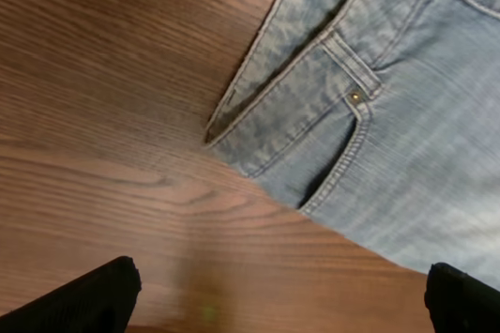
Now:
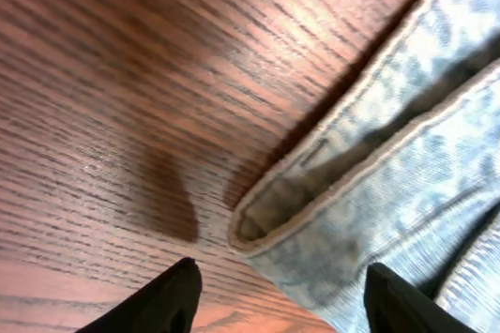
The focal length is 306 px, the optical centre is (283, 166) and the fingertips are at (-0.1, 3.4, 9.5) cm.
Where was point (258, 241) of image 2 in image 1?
[211, 141]
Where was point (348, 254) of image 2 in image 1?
[259, 149]
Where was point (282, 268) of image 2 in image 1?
[224, 153]
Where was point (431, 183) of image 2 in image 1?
[294, 110]
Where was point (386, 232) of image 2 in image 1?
[281, 138]
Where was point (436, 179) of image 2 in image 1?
[296, 108]
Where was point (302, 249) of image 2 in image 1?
[231, 143]
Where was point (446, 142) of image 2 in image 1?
[291, 87]
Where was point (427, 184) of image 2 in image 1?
[292, 111]
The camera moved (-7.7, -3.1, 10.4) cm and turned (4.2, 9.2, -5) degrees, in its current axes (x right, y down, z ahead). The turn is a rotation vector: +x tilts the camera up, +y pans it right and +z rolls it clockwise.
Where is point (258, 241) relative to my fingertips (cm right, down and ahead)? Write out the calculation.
Same point in image 1: (211, 141)
Lens distortion: small
Corrected for the turn = (211, 141) rotated by (-4.2, -9.2, 5) degrees = (159, 154)
Shift in x = 159 − 258 = -99 px
Pixels from centre = 159 − 283 = -124 px
Depth = (focal length × move right − pixels from centre × move ahead) / shift = (306 × (-7.7) − (-124) × 10.4) / (-99) = (-2356.2 − (-1289.6)) / (-99) = -1066.6 / (-99) = 10.8 cm
Right of the camera = (x − centre x) × depth / focal length = (258 − 283) × 10.8 / 306 = -0.9 cm
Down from the camera = (y − centre y) × depth / focal length = (241 − 166) × 10.8 / 306 = 2.6 cm
From the fingertips = (right, down, depth) − fingertips = (-0.9, 2.6, 10.8) − (-0.1, 3.4, 9.5) = (-0.8, -0.8, 1.3) cm
Between the fingers? maybe
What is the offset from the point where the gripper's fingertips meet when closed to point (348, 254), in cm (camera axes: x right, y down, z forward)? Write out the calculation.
Same point in image 1: (259, 149)
Lens distortion: small
Corrected for the turn = (259, 149) rotated by (-4.2, -9.2, 5) degrees = (209, 167)
Shift in x = 209 − 348 = -139 px
Pixels from centre = 209 − 283 = -74 px
Depth = (focal length × move right − pixels from centre × move ahead) / shift = (306 × (-7.7) − (-74) × 10.4) / (-139) = (-2356.2 − (-769.6)) / (-139) = -1586.6 / (-139) = 11.4 cm
Right of the camera = (x − centre x) × depth / focal length = (348 − 283) × 11.4 / 306 = 2.4 cm
Down from the camera = (y − centre y) × depth / focal length = (254 − 166) × 11.4 / 306 = 3.3 cm
From the fingertips = (right, down, depth) − fingertips = (2.4, 3.3, 11.4) − (-0.1, 3.4, 9.5) = (2.5, -0.1, 1.9) cm
Between the fingers? no
